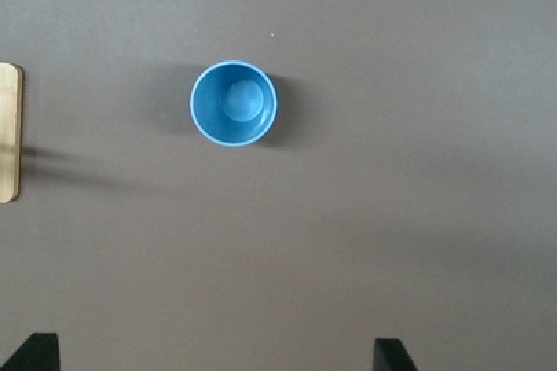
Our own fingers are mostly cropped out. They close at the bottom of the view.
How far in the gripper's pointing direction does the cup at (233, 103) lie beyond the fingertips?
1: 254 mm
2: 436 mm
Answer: 2
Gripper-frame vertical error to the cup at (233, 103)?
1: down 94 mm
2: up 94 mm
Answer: 2
